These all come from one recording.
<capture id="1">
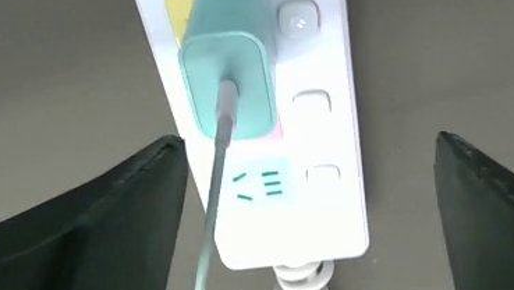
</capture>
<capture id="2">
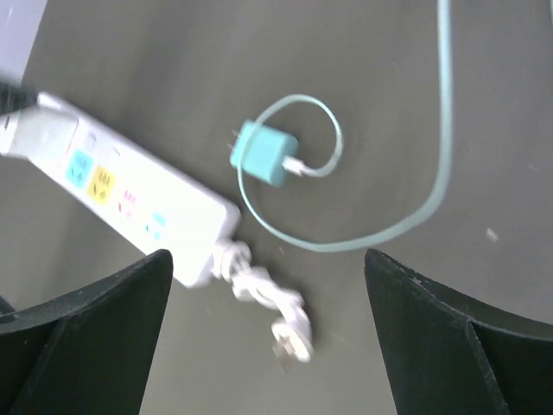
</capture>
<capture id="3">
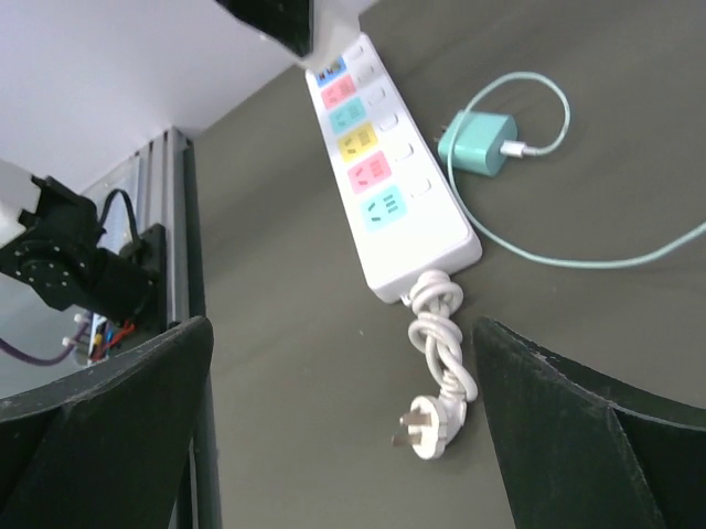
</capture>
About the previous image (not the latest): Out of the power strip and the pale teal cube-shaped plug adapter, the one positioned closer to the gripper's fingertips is the pale teal cube-shaped plug adapter.
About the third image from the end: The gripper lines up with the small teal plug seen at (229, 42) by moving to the left.
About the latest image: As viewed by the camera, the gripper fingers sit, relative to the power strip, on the left.
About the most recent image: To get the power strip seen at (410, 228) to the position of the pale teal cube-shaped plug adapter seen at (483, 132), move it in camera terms 55 millimetres right, 71 millimetres up and 12 millimetres forward.
